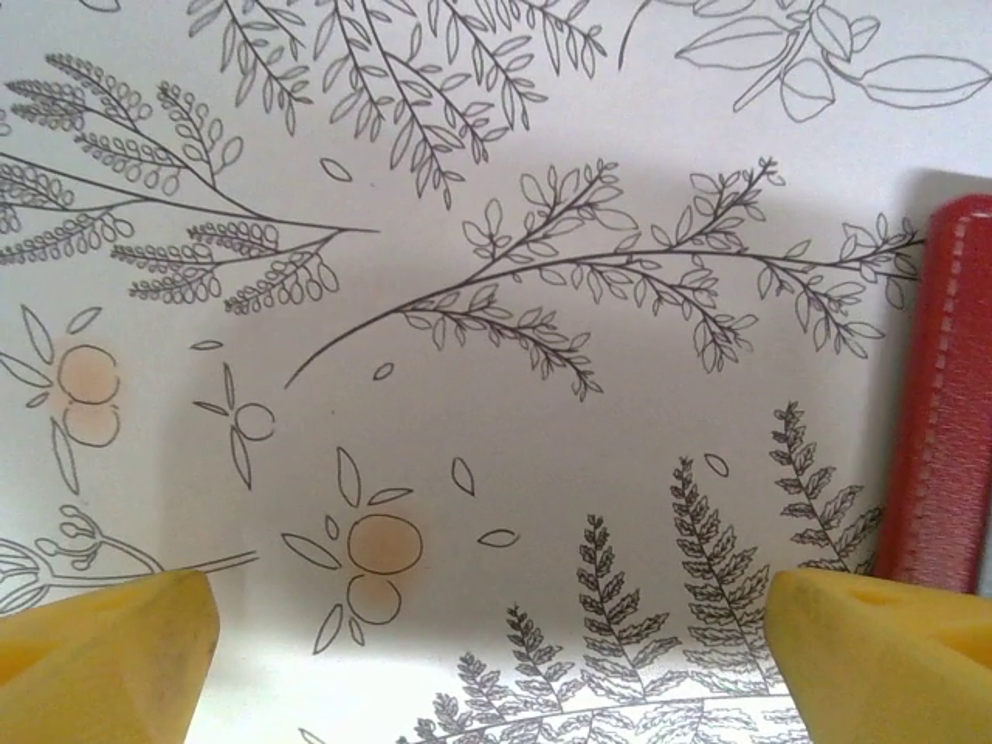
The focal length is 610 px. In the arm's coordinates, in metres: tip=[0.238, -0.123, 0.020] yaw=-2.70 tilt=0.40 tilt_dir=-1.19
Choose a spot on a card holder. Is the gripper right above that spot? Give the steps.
Card holder: pixel (946, 403)
Spot straight below the gripper: (511, 569)
Gap right in the picture ≈ 0.069 m
Gap up in the picture ≈ 0.028 m
Picture right, in the arm's axes = (cos(yaw), sin(yaw)) = (cos(-2.70), sin(-2.70)) = (-0.904, -0.427)
Picture up, in the arm's axes = (-sin(yaw), cos(yaw)) = (0.427, -0.904)
Move = gap right × picture right + gap up × picture up = 0.069 × (-0.904, -0.427) + 0.028 × (0.427, -0.904) = (-0.050, -0.055) m
New position = tip + move = (0.238, -0.123) + (-0.050, -0.055) = (0.188, -0.178) m
Length of the move = √((-0.050)² + (-0.055)²) = 0.074 m
Lined up (within 0.02 m)? 0.074 ≥ 0.02, so no
